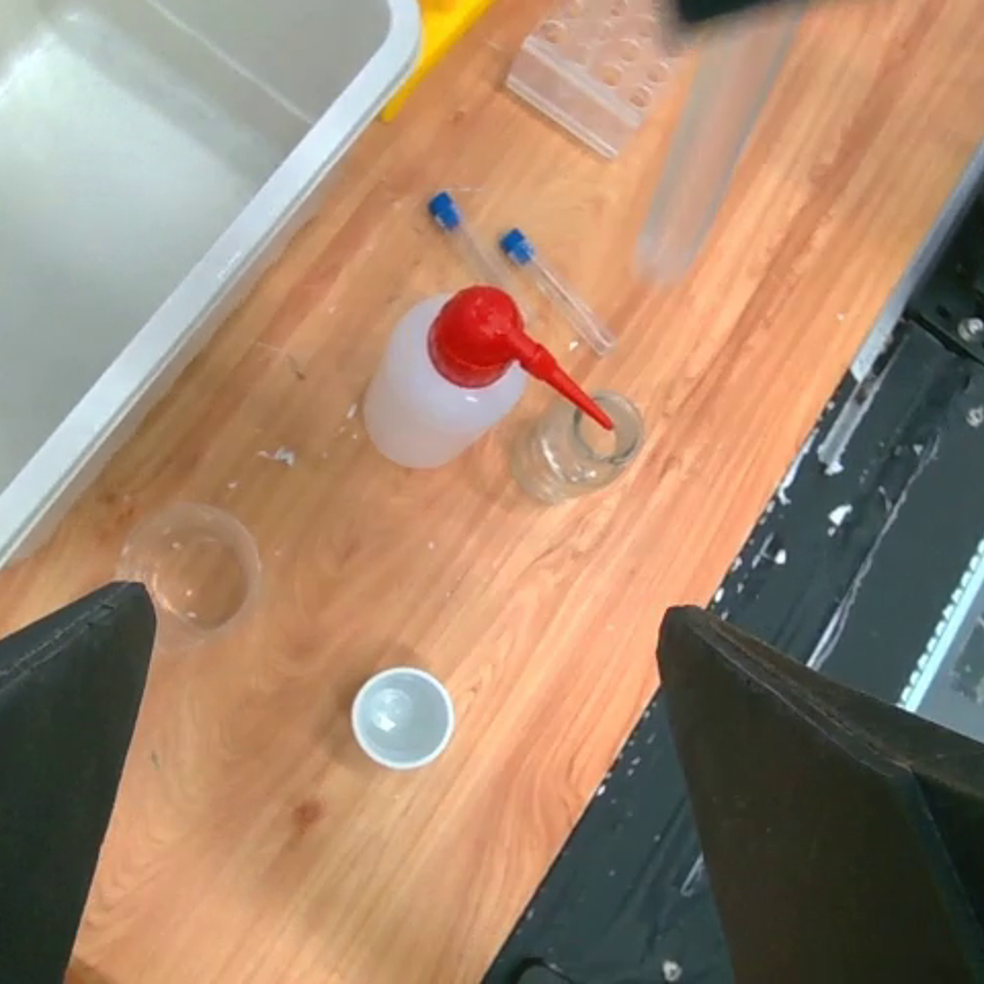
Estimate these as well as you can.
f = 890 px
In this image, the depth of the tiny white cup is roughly 407 mm.
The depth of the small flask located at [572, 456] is 410 mm.
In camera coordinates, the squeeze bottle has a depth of 323 mm.
